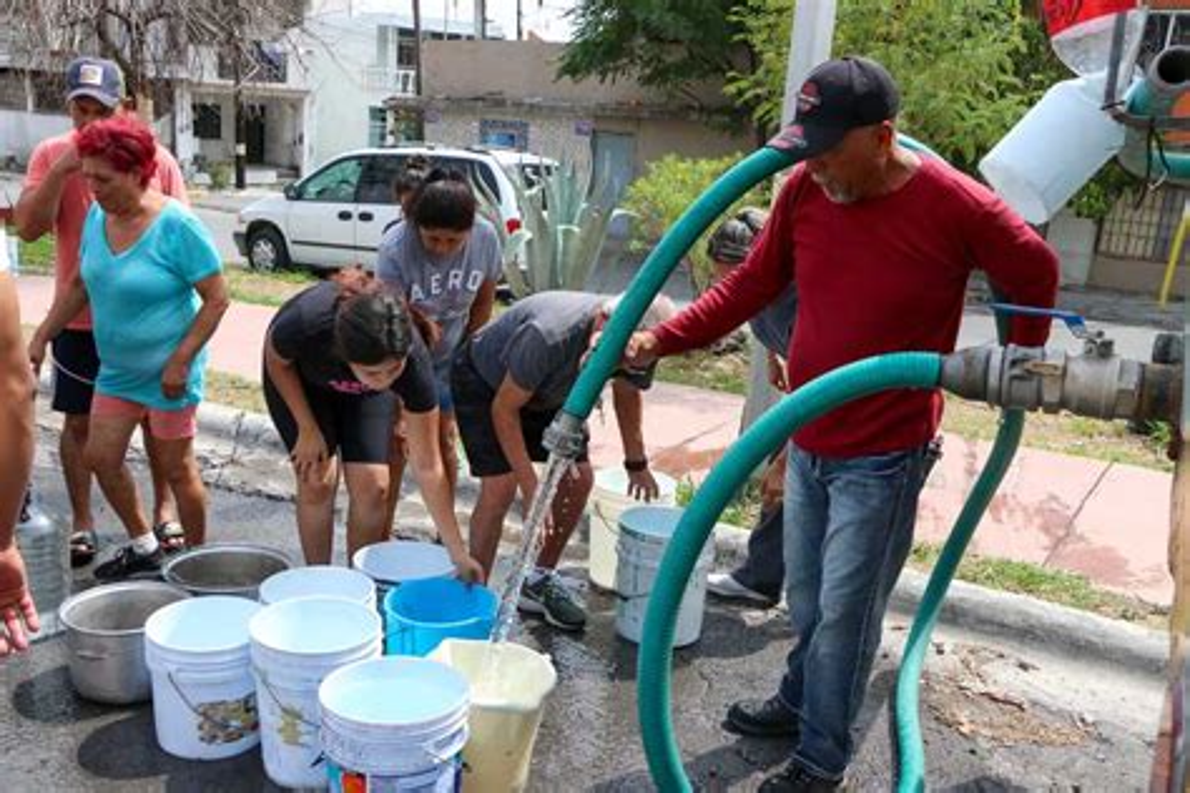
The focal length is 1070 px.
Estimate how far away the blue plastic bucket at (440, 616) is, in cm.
303.9
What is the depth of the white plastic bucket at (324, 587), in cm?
298.2
